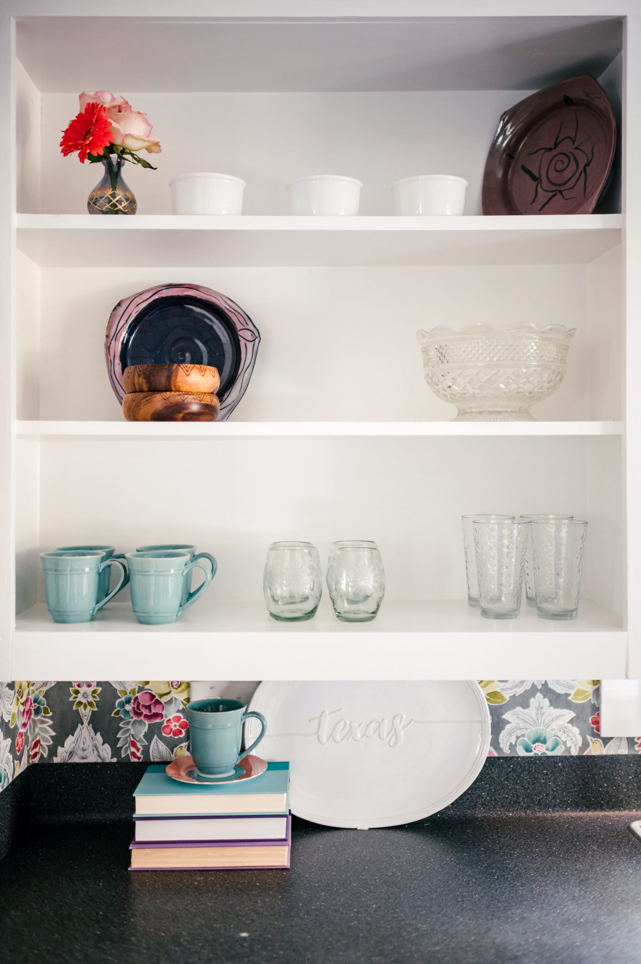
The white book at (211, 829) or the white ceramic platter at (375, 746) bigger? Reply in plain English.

The white ceramic platter, in real size.

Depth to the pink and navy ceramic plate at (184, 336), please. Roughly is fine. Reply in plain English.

I'd estimate 1.6 meters.

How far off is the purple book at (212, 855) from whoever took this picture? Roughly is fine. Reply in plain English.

It's roughly 1.4 meters from the lens.

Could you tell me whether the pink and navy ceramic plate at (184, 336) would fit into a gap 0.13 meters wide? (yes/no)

No

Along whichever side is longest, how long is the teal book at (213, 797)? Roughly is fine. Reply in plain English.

Around 0.2 meters long.

